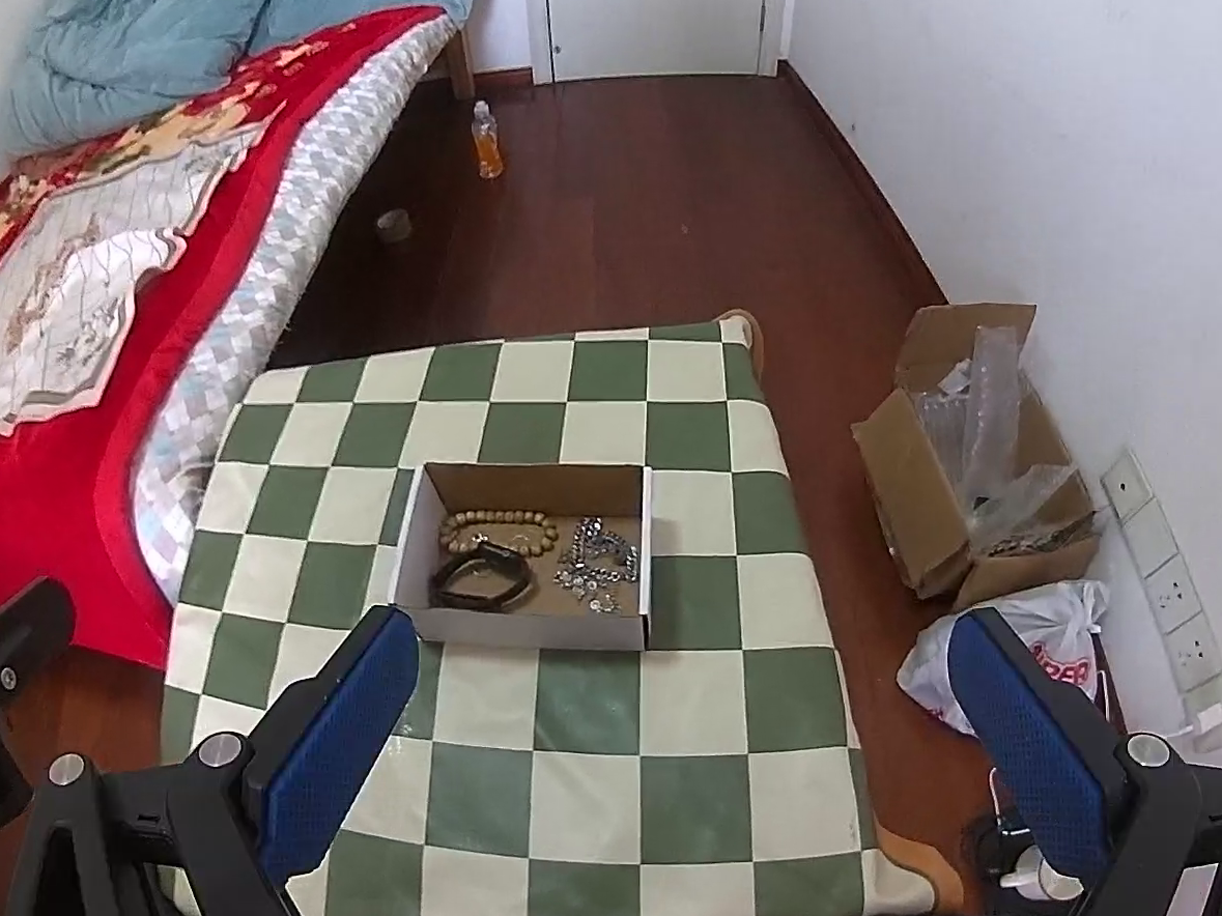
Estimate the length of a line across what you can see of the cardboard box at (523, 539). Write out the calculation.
Actual size ≈ 14.0 cm
Endpoints: (522, 648), (524, 465)
Size in the image = sqrt((524 - 522)^2 + (648 - 465)^2) = 183 px
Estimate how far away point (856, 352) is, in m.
1.309
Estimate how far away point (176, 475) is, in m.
0.531
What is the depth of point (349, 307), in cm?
136.1
